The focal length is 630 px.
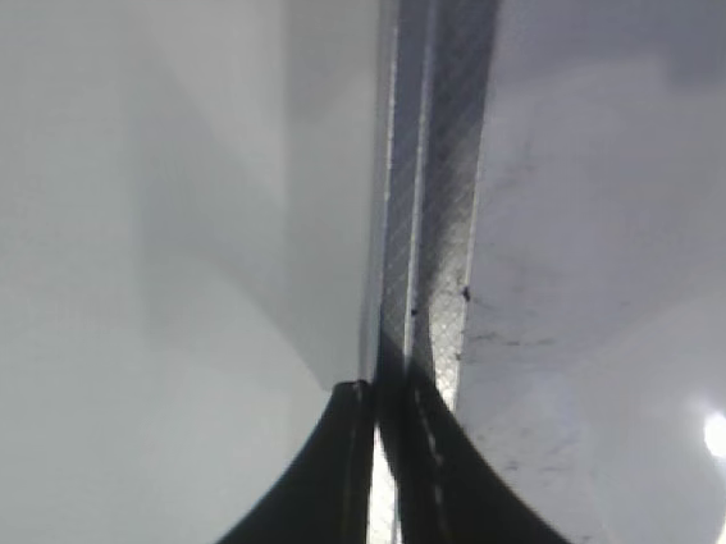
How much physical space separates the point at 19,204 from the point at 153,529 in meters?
0.099

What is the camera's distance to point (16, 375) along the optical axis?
0.529 ft

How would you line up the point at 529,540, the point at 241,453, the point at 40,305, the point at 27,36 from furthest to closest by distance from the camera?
the point at 241,453 → the point at 40,305 → the point at 27,36 → the point at 529,540

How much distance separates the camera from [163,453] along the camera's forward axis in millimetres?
175

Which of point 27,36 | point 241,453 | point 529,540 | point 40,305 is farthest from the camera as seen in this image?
point 241,453

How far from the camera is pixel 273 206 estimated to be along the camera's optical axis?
0.150 meters

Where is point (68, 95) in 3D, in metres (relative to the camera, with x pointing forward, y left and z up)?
(0.136, 0.063, 0.038)

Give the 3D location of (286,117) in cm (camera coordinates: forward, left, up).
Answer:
(14.2, 1.7, 3.5)

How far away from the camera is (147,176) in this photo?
145 millimetres

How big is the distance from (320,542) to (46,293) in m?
0.112

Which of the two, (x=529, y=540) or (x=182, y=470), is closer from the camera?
(x=529, y=540)

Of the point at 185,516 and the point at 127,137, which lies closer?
the point at 127,137

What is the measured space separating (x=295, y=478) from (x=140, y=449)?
0.345 ft

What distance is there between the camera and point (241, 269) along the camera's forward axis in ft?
0.512

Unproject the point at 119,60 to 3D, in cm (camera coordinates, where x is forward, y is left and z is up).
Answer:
(13.5, 5.1, 4.5)

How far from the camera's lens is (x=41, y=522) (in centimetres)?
17.9

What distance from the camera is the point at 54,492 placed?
176 millimetres

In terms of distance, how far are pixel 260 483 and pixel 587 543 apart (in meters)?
0.095

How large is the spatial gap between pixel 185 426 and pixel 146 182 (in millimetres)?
68

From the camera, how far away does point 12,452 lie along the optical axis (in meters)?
0.169

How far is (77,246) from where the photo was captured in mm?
150

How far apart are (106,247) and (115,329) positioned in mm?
22

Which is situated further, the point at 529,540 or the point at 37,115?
the point at 37,115
